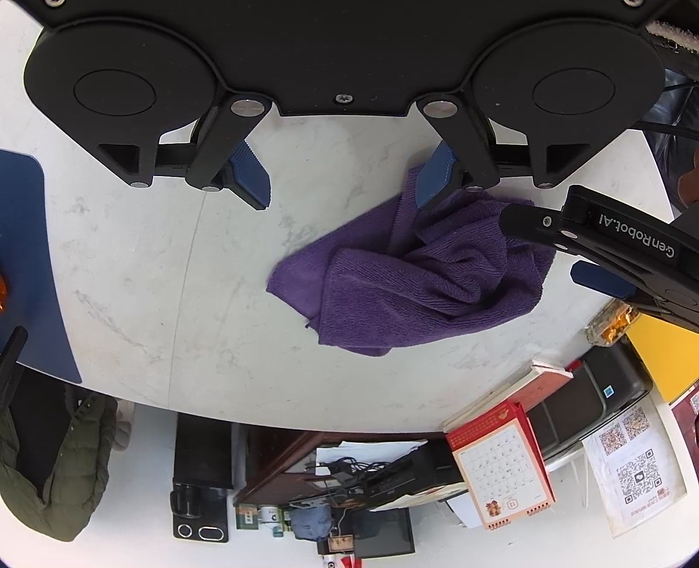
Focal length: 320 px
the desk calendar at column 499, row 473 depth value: 52 cm
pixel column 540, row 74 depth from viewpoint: 4 cm
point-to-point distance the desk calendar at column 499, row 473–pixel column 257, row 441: 136 cm
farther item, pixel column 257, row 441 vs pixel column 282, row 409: pixel column 257, row 441
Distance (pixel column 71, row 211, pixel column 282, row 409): 41 cm
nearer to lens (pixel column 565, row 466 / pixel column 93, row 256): pixel column 93, row 256
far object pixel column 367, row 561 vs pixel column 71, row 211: pixel column 367, row 561
